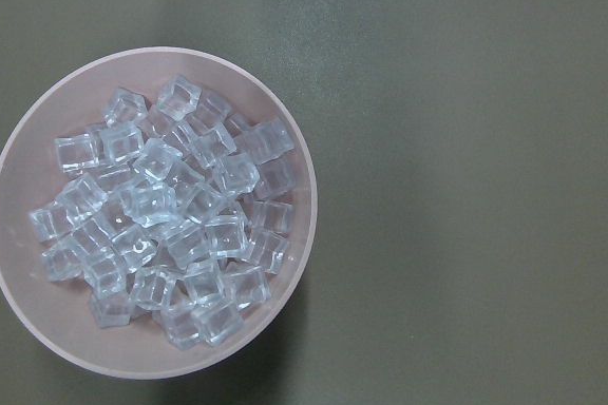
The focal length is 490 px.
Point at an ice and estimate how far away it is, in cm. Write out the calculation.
Location: (179, 95)
Edge pixels: (168, 114), (189, 81)
Size in pixels = sqrt((189 - 168)^2 + (114 - 81)^2) = 39 px
True size: about 2.8 cm
Depth = focal length * true size / size in pixels = 490 * 2.8 / 39 = 35.2 cm
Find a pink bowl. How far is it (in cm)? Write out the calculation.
Location: (135, 351)
Edge pixels: (152, 47), (152, 378)
Size in pixels = 378 - 47 = 331 px
True size: about 19.9 cm
Depth = focal length * true size / size in pixels = 490 * 19.9 / 331 = 29.5 cm
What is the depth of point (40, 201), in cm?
33.1
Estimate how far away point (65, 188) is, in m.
0.329
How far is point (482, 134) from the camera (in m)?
0.392
